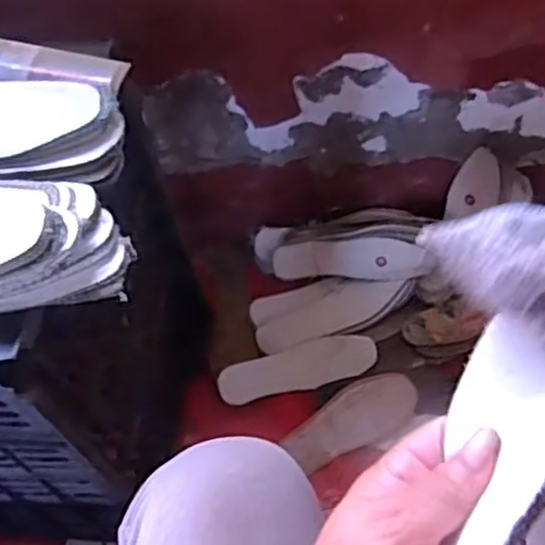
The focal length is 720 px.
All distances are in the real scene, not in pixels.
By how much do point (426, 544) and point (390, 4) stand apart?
63.8 centimetres

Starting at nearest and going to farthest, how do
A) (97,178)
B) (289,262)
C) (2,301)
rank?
(2,301) → (97,178) → (289,262)

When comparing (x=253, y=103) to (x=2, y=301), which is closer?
(x=2, y=301)

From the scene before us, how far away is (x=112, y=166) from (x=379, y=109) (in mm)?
432

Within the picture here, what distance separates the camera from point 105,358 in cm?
70.0

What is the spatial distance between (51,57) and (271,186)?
1.393 ft

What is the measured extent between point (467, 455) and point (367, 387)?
2.095 feet

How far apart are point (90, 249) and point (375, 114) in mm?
498

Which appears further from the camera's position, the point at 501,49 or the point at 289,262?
the point at 289,262

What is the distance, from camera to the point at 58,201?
20.77 inches

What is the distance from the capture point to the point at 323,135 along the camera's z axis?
3.033 ft

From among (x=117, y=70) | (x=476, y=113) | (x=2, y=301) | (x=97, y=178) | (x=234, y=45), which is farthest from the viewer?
(x=476, y=113)

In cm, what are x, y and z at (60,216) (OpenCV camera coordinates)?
(-13.9, -3.5, 49.8)

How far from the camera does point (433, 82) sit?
86.5 cm

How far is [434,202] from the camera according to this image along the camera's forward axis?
3.342 feet

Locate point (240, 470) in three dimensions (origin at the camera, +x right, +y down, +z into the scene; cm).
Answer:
(-2.0, 12.7, 45.4)

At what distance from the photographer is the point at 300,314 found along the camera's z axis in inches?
39.43

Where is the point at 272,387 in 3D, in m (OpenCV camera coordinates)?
(0.000, 0.152, 0.937)

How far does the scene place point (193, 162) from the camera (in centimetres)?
98.3

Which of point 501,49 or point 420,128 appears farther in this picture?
point 420,128

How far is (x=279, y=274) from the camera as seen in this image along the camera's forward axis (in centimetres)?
101.1

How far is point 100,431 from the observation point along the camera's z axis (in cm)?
68.6

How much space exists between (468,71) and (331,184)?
23.9cm
